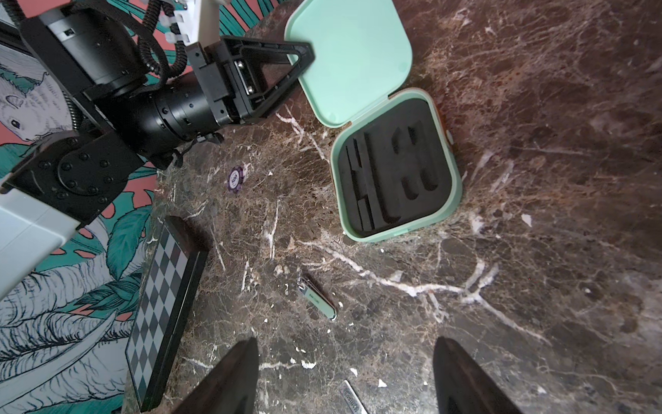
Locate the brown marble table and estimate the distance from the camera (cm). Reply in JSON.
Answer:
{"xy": [556, 228], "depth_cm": 15.7}

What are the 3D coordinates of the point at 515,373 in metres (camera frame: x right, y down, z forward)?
(0.118, 0.099, 0.161)

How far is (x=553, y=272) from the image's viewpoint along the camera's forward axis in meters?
0.156

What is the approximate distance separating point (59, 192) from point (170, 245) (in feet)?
0.921

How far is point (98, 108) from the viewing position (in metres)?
0.227

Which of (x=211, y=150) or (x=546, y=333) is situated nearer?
(x=546, y=333)

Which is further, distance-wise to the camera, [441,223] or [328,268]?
[328,268]

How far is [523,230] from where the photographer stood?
0.168 metres

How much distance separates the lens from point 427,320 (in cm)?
20.1

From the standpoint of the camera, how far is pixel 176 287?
1.397 ft

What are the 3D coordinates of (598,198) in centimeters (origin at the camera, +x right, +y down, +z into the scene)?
(15.8, -0.5, 14.7)

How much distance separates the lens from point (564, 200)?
0.157 m

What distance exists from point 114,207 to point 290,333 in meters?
0.605

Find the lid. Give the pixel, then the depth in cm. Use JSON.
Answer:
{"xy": [351, 47], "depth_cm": 22.3}

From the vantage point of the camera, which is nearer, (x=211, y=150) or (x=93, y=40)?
(x=93, y=40)

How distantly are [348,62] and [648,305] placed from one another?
24.6cm

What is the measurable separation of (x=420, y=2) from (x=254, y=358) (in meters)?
0.301

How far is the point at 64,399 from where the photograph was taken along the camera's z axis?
1.840 ft

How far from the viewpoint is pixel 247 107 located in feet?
0.773
